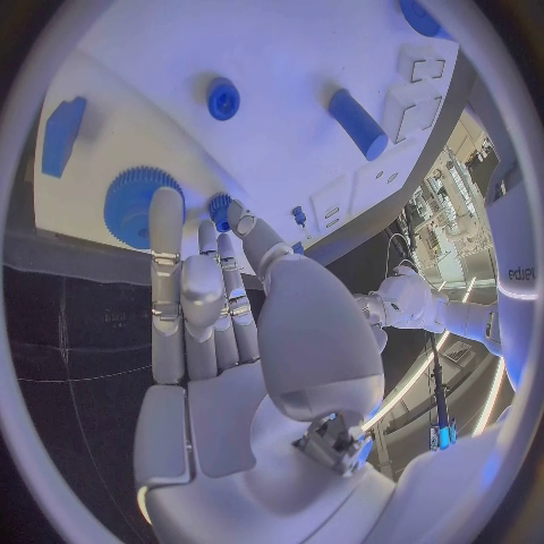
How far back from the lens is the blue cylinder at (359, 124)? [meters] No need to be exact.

0.06 meters

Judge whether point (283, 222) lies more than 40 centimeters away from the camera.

no

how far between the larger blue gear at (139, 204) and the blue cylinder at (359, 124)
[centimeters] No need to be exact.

14 centimeters

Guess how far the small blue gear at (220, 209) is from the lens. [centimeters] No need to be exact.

12 centimeters

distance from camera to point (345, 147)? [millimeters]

116 millimeters

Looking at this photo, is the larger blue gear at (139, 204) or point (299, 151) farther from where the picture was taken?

point (299, 151)

